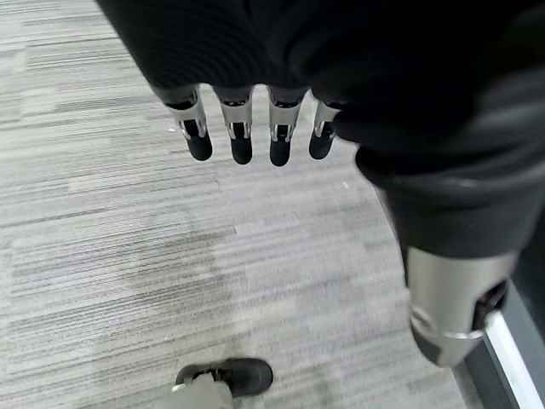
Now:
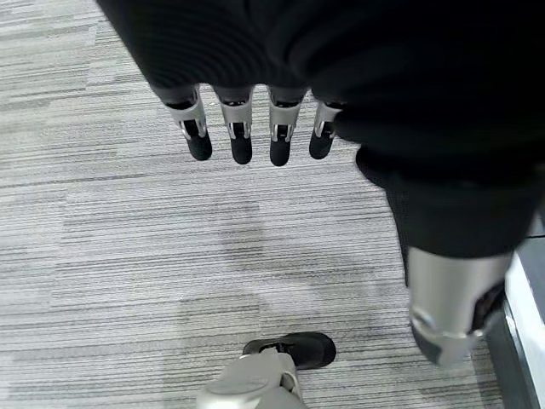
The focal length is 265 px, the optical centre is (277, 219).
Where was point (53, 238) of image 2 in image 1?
[1, 292]
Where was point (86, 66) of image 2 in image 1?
[18, 95]
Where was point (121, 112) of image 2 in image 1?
[68, 143]
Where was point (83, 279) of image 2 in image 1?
[45, 335]
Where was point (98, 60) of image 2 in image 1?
[33, 87]
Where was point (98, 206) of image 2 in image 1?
[54, 250]
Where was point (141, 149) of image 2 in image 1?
[98, 182]
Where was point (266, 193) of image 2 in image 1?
[241, 216]
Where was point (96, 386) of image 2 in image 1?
out of view
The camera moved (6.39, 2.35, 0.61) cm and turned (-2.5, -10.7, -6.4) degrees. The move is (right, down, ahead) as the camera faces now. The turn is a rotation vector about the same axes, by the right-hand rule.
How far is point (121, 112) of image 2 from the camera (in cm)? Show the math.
Match in image 1: (68, 143)
Lens distortion: small
Without the rotation = (68, 143) rotated by (2.5, 10.7, 6.4) degrees = (145, 122)
Parallax in x = 145 - 121 = 24 px
Pixels from centre = 145 - 277 = -132 px
Depth = (focal length * move right - pixels from centre * move ahead) / parallax = (265 * 6.39 - (-132) * 0.61) / 24 = (1693.35 - (-80.52)) / 24 = 1773.87 / 24 = 73.9 cm
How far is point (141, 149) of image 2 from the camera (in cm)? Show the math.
Match in image 1: (98, 182)
Lens distortion: small
Without the rotation = (98, 182) rotated by (2.5, 10.7, 6.4) degrees = (167, 159)
Parallax in x = 167 - 141 = 26 px
Pixels from centre = 167 - 277 = -110 px
Depth = (focal length * move right - pixels from centre * move ahead) / parallax = (265 * 6.39 - (-110) * 0.61) / 26 = (1693.35 - (-67.1)) / 26 = 1760.45 / 26 = 67.7 cm
